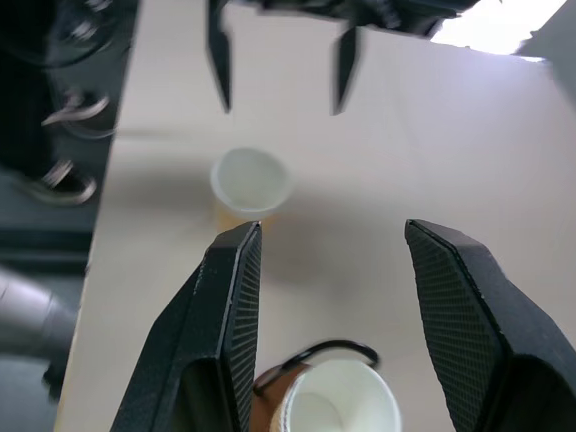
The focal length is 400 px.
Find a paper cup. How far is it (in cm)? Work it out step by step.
Pixel: (355, 407)
Edge pixels: (286, 396), (393, 396)
Size in pixels = 393 - 286 = 107 px
True size: about 7.1 cm
Depth = focal length * true size / size in pixels = 400 * 7.1 / 107 = 26.5 cm
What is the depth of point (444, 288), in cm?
7.8
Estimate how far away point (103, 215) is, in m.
0.392
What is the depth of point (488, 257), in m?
0.074
